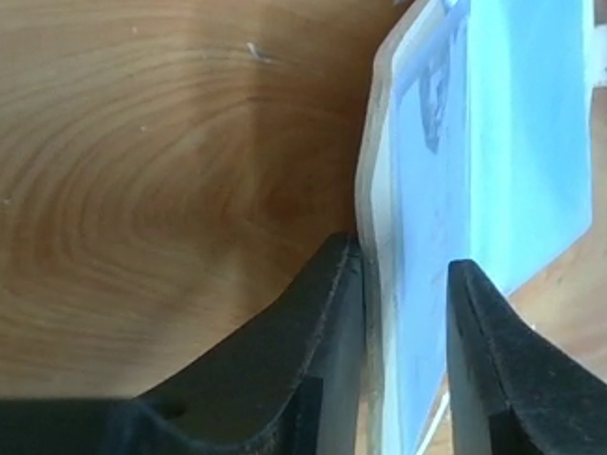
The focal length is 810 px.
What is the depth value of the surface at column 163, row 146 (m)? 0.133
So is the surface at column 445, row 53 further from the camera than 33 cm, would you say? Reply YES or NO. NO.
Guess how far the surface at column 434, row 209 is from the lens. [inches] 6.9
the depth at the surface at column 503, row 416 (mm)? 74
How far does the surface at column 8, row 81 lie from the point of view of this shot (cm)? 11.0
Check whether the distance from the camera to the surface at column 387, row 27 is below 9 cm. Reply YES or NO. NO.
